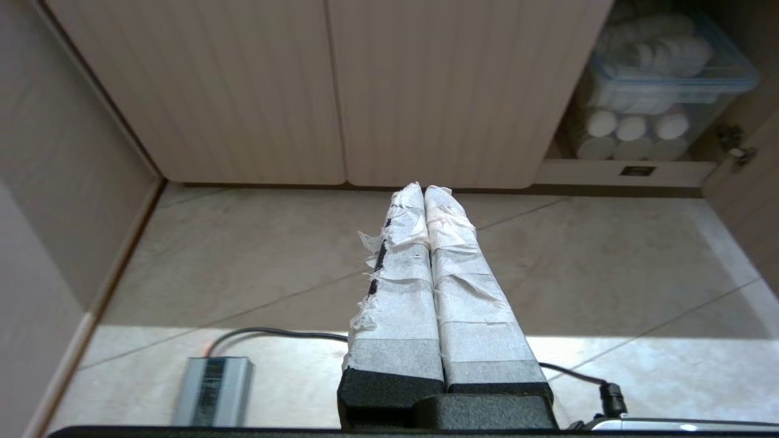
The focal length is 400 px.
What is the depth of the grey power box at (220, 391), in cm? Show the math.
True size ≈ 10.7 cm
Edges: (181, 390), (249, 392)
Apparent size = √((249 - 181)² + (392 - 390)²) = 68 px
Distance from the camera = focal length · true size / apparent size = 400 · 10.7 / 68 = 62.9 cm
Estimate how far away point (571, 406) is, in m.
0.689
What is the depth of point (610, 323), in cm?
77.8
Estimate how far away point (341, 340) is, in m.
0.747
